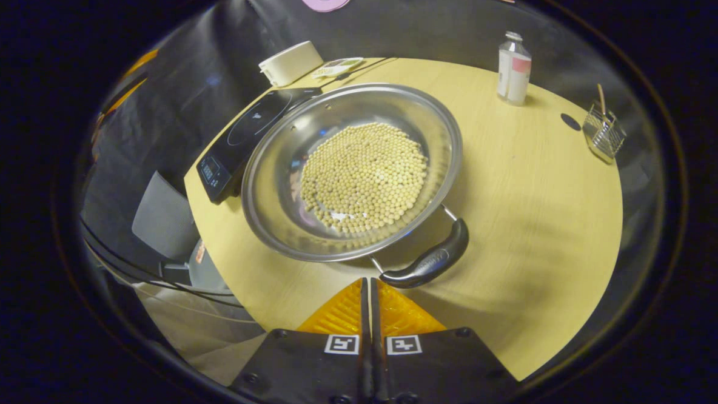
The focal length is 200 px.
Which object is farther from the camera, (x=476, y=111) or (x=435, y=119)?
(x=476, y=111)

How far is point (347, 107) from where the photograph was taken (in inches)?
10.28

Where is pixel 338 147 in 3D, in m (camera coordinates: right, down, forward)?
(-0.030, -0.090, 0.272)

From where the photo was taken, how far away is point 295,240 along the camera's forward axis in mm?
192

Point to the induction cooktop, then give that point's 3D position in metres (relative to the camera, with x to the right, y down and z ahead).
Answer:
(248, 131), at (-0.235, -0.167, 0.338)

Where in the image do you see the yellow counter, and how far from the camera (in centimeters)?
[527, 210], 16.7 centimeters

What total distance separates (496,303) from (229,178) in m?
0.424

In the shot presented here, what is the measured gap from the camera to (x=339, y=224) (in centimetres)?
22.1

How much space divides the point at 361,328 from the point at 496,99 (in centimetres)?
44.2

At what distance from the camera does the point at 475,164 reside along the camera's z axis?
0.217m

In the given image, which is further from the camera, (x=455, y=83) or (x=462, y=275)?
(x=455, y=83)

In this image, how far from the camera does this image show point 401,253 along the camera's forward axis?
7.68 inches

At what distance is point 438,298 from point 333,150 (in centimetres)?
25.3

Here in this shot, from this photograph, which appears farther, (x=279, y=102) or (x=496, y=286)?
(x=279, y=102)

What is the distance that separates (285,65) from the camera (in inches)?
18.76

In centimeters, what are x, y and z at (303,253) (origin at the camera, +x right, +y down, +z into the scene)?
(-5.0, 5.1, 16.2)

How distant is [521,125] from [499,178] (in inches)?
5.93

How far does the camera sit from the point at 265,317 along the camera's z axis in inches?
7.79

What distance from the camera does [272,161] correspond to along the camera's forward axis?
0.255 meters

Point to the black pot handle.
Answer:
(427,265)
